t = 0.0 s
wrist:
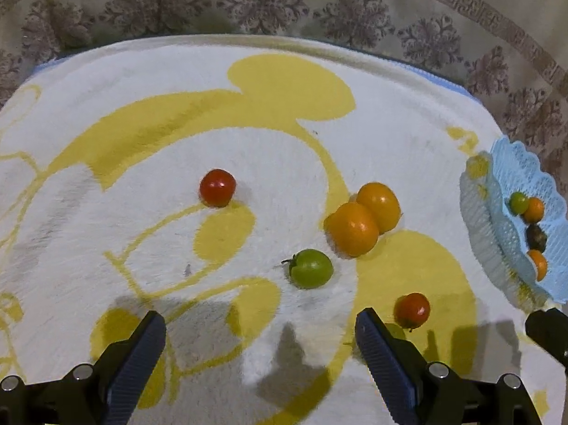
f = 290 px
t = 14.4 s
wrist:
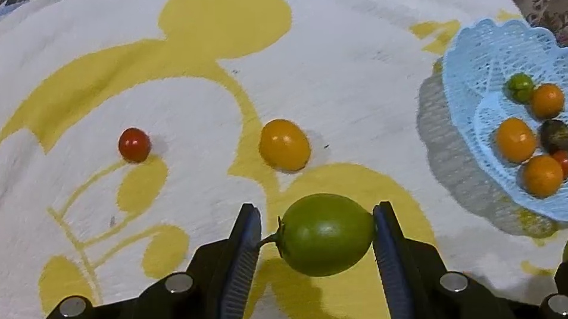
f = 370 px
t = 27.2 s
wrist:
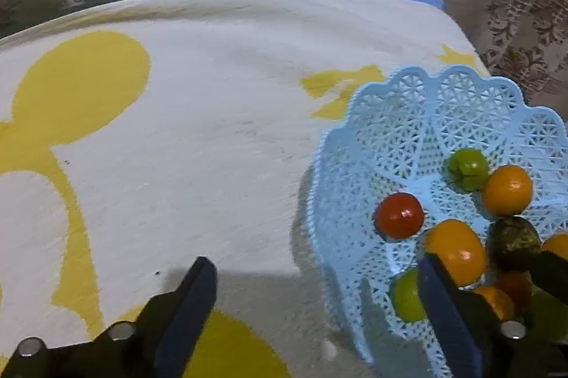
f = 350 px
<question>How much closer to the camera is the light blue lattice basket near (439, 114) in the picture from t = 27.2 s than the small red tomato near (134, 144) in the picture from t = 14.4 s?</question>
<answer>4.8 cm</answer>
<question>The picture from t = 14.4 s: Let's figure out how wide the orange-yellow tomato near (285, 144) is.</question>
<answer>around 4.2 cm</answer>
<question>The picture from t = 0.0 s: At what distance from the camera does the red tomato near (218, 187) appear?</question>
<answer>around 21.2 cm</answer>
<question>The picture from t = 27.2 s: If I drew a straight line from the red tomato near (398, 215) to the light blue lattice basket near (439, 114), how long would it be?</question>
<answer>around 8.4 cm</answer>
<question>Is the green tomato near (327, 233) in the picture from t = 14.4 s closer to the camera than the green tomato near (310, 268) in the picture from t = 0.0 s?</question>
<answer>yes</answer>
